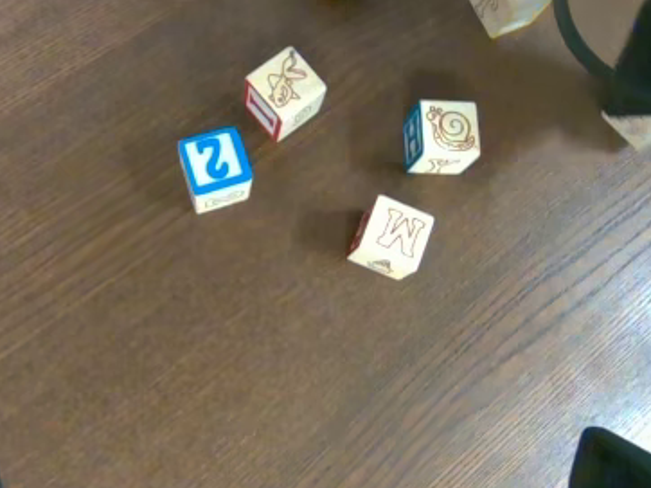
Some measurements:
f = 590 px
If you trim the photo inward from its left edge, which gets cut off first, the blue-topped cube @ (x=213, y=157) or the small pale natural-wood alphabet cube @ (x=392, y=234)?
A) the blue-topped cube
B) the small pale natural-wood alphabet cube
A
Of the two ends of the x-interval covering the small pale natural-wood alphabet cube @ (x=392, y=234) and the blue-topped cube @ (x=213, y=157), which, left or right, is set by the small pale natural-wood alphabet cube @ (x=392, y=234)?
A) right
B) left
A
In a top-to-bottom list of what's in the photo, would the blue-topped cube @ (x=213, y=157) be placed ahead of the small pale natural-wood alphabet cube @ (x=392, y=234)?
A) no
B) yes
B
